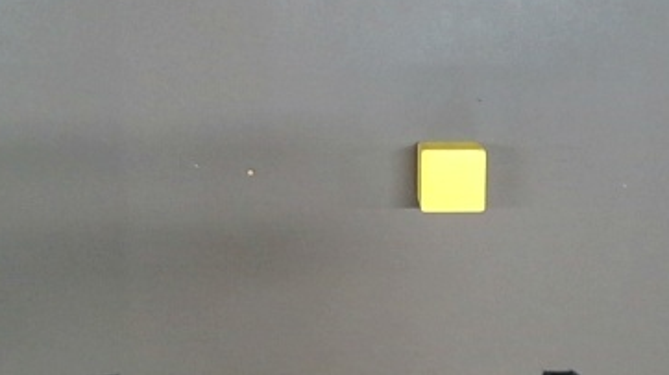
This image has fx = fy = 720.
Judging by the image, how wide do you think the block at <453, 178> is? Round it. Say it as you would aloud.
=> five centimetres
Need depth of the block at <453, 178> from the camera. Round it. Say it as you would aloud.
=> fifty-five centimetres
